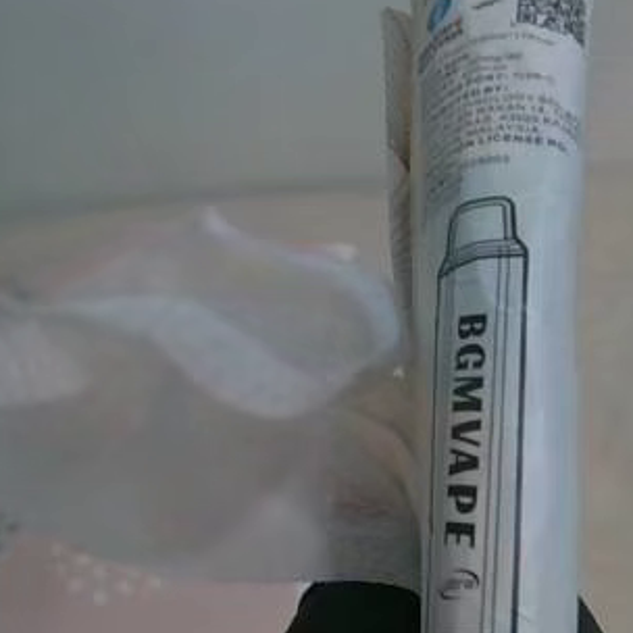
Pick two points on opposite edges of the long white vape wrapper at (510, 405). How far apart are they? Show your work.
Actual size ~ 1.2 cm
Edge pixels: (426, 404), (574, 407)
Size in pixels = sqrt((574 - 426)**2 + (407 - 404)**2) = 148 px
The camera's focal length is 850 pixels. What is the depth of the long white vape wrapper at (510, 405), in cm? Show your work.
Depth = focal length * actual size / size in pixels = 850 * 1.2 / 148 = 6.9 cm
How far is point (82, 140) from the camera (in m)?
0.915
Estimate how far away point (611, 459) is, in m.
0.682
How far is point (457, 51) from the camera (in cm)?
9.1
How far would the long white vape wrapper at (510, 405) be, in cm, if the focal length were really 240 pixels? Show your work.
Depth = focal length * actual size / size in pixels = 240 * 1.2 / 148 = 1.9 cm
